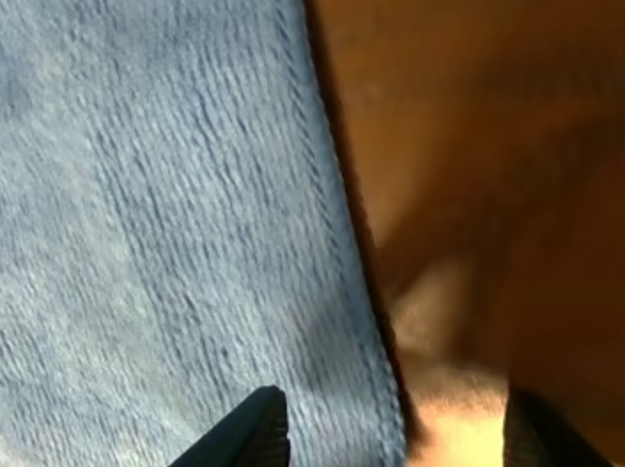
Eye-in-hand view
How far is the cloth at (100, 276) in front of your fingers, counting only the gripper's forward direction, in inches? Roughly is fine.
1 inch
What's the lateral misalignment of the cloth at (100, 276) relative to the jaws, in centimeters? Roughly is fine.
Left: 6 centimeters
